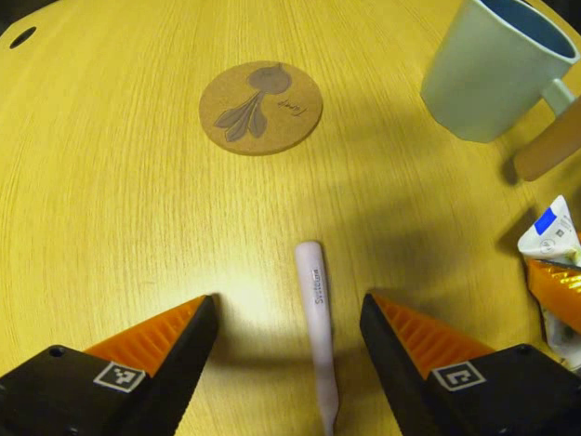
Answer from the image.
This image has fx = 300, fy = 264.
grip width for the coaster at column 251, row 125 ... 72 millimetres
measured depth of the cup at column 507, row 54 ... 96 millimetres
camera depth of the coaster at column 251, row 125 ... 162 millimetres
